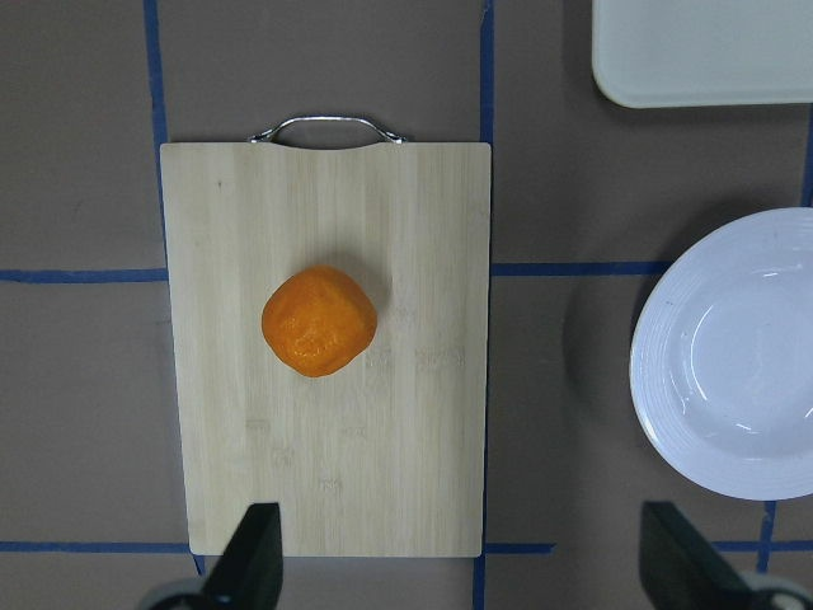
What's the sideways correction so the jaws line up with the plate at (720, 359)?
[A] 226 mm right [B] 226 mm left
A

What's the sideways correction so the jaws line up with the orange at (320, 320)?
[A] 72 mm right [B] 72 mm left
B

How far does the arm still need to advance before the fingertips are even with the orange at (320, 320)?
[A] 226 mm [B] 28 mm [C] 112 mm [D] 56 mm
A

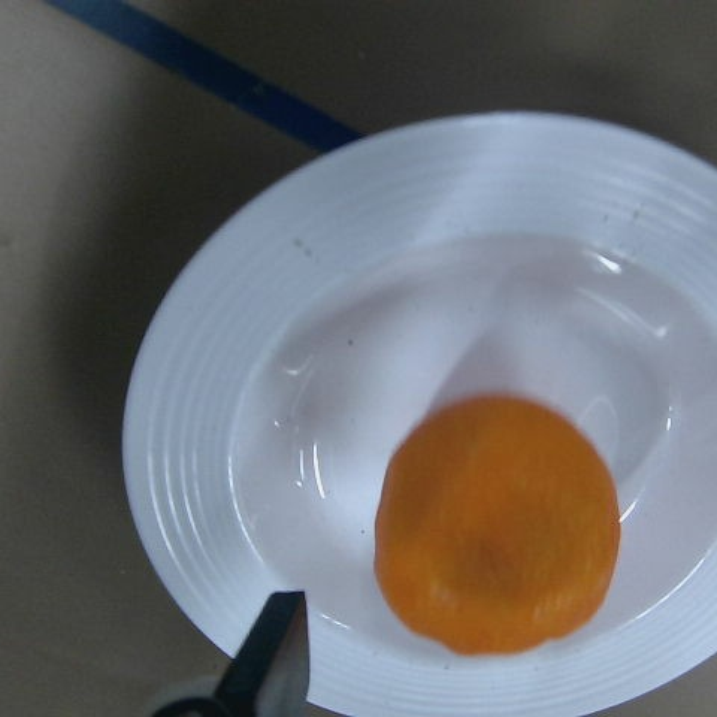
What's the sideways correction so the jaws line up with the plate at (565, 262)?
18 mm right

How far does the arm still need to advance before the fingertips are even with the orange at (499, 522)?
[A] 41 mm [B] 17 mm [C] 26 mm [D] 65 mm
A

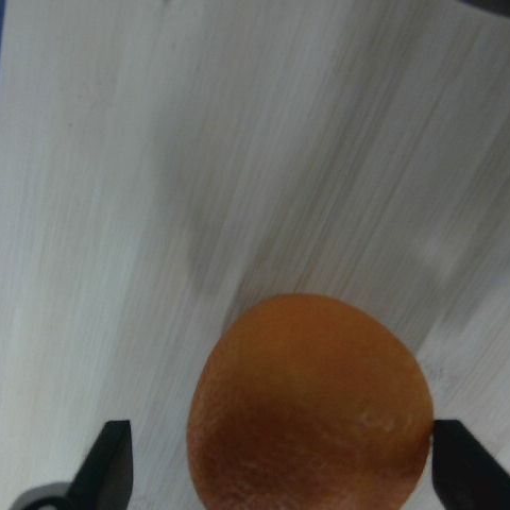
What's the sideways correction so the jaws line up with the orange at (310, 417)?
7 mm right

